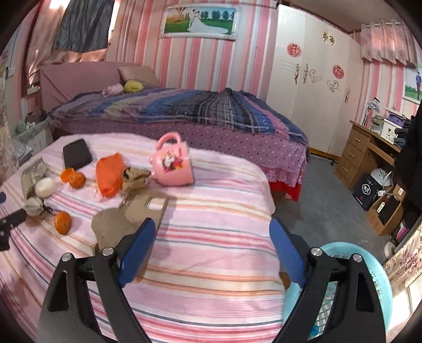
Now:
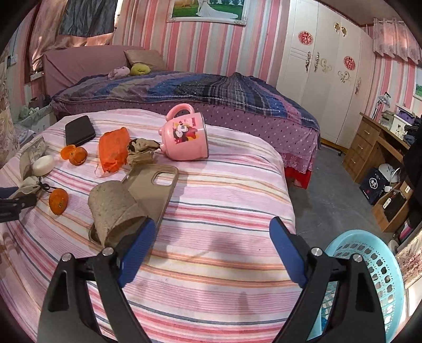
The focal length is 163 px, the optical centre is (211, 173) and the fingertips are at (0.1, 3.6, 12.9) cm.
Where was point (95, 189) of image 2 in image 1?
[97, 216]
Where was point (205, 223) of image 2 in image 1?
[191, 243]
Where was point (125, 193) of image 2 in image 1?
[122, 218]
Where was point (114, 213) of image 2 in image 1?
[114, 235]
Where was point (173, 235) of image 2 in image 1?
[165, 253]
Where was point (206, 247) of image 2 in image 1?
[192, 262]
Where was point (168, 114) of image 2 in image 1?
[158, 143]
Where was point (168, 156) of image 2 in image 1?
[159, 183]
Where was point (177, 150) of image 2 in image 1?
[166, 178]
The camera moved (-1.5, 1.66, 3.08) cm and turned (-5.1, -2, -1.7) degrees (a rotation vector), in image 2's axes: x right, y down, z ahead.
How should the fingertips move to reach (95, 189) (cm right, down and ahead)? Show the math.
Match in image 1: (97, 216)
Lens distortion: too large to triangulate
Depth ~ 13.7 cm
Right of the camera ~ -12.0 cm
Down from the camera ~ 1.7 cm
Offset = (right, down, depth) - fingertips = (-12.0, 1.7, 13.7) - (0.1, 3.6, 12.9) = (-12.1, -1.9, 0.8) cm
Would closing now pinch that exact spot? no
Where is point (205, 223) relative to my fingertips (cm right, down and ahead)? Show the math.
Match in image 1: (191, 243)
Lens distortion: small
With the camera's turn undone = (191, 243) rotated by (5.1, 2, 1.7) degrees = (196, 226)
Shift in x = 196 - 205 = -9 px, too small to triangulate
Depth ~ 17.4 cm
Right of the camera ~ -0.7 cm
Down from the camera ~ 5.6 cm
Offset = (right, down, depth) - fingertips = (-0.7, 5.6, 17.4) - (0.1, 3.6, 12.9) = (-0.8, 2.0, 4.5) cm
Would closing now pinch that exact spot? no
